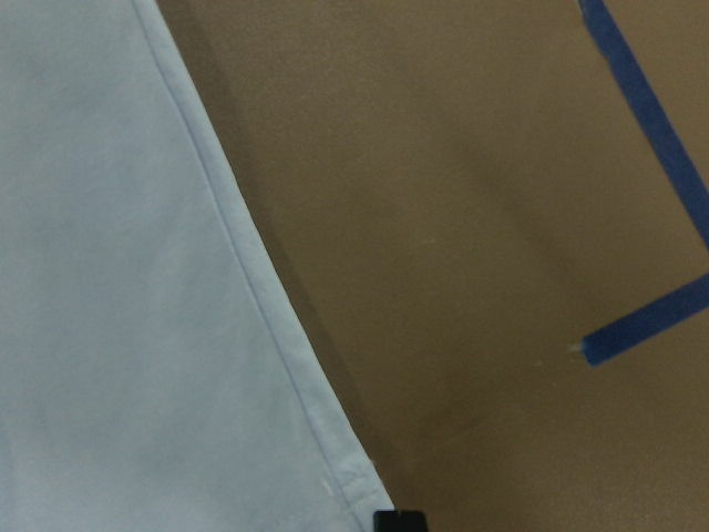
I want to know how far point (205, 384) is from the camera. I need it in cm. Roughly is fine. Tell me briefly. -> Depth: 17 cm.
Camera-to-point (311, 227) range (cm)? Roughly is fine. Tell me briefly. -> 17 cm from the camera.
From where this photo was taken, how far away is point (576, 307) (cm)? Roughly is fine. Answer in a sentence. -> Its depth is about 17 cm.
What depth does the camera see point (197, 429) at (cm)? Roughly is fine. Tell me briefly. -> Roughly 17 cm from the viewpoint.
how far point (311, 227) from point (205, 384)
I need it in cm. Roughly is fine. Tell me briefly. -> approx 6 cm
